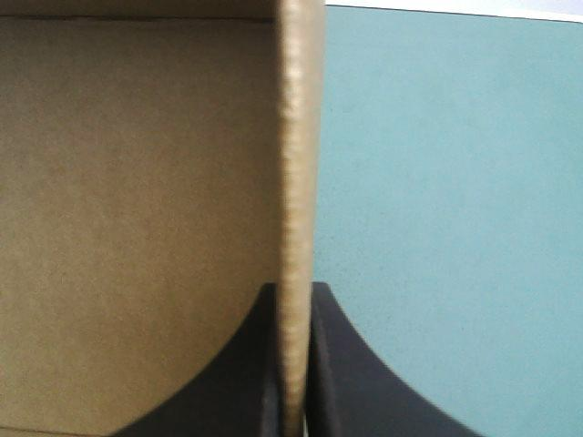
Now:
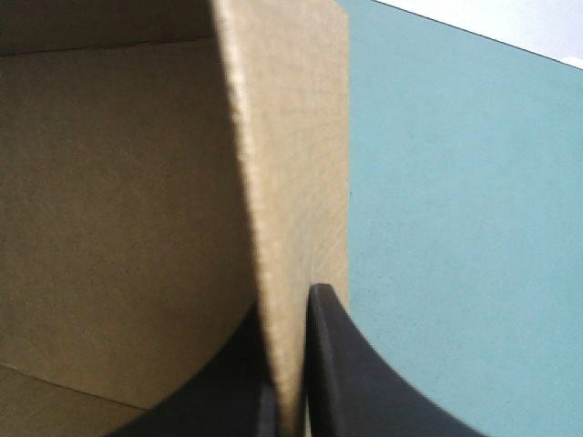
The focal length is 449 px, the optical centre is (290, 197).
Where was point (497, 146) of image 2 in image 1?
[413, 100]
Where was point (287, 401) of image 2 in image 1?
moved
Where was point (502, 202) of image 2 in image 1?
[425, 149]
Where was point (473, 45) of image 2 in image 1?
[375, 17]
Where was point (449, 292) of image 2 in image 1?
[388, 239]
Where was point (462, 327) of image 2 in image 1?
[404, 268]
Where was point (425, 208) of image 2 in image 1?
[354, 170]
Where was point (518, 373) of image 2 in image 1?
[466, 299]
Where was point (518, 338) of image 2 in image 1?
[460, 267]
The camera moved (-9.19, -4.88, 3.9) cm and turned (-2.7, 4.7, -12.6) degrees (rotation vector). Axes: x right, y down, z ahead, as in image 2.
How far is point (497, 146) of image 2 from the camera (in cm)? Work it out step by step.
Match in image 1: (413, 100)
Lens distortion: small
Without the rotation = (413, 100) rotated by (2.7, -4.7, 12.6) degrees = (396, 105)
Parallax in x = 396 - 497 = -101 px
Pixels from centre = 396 - 290 = 106 px
Depth = (focal length * move right - pixels from centre * move ahead) / parallax = (449 * (-9.19) - 106 * 3.9) / (-101) = (-4126.31 - 413.4) / (-101) = -4539.71 / (-101) = 44.9 cm
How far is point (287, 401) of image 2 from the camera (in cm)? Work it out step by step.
Match in image 1: it moved, so can't triangulate
Depth ~ 8.1 cm
